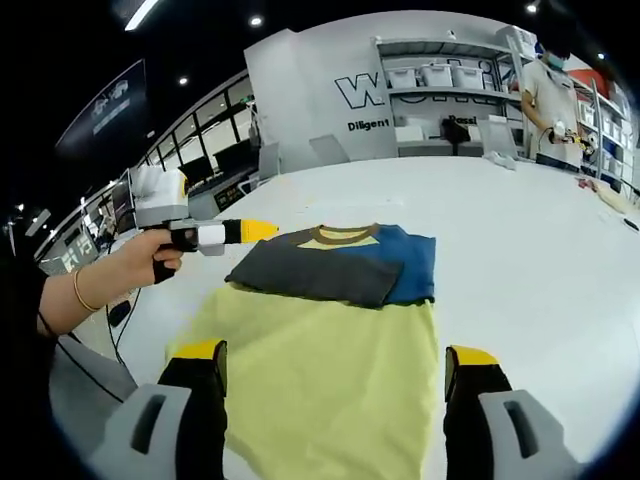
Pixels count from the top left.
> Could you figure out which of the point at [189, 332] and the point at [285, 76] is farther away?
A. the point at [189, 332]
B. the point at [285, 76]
B
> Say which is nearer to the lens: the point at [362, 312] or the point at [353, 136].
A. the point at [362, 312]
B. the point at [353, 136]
A
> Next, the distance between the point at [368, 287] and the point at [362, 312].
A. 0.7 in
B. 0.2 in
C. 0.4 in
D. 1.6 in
D
